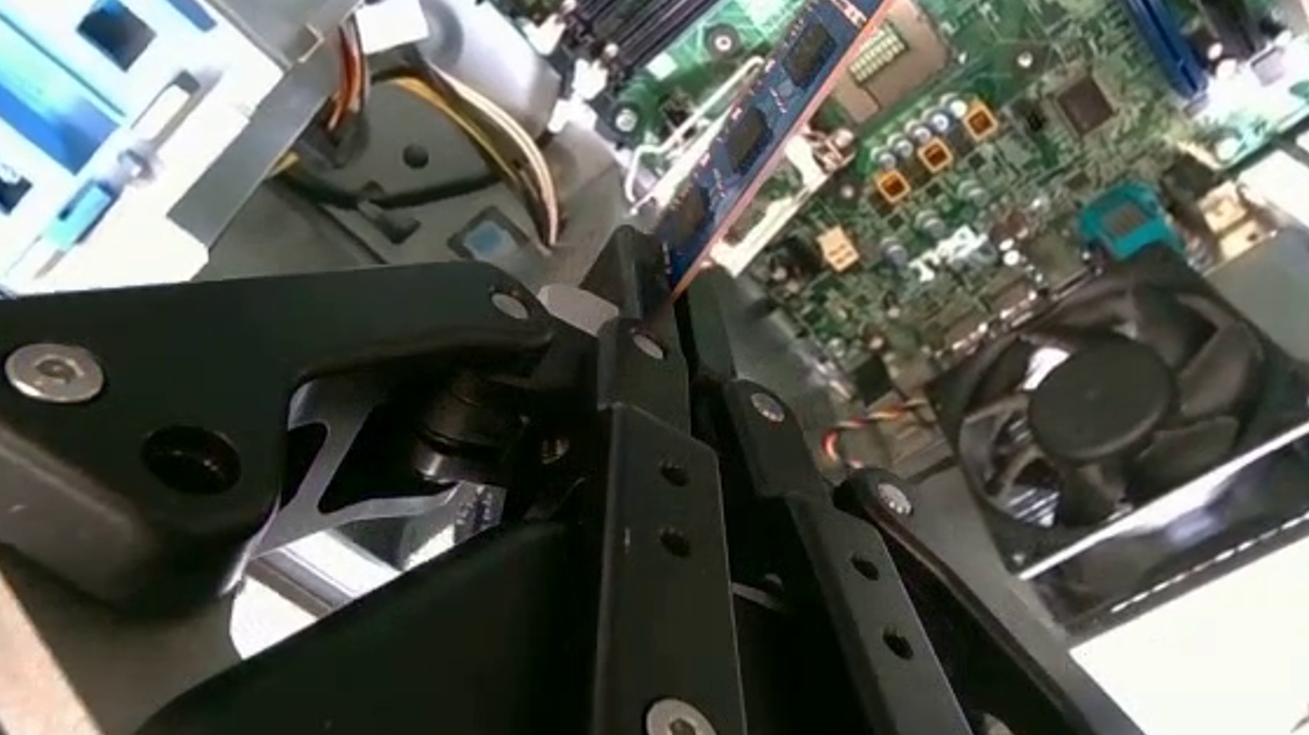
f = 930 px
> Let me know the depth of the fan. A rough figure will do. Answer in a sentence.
The range from the camera to the fan is 11 inches.
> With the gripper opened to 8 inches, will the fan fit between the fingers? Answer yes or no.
yes
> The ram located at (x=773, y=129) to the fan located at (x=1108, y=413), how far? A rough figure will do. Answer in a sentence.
The 3D distance between the ram and the fan comes to 8 inches.
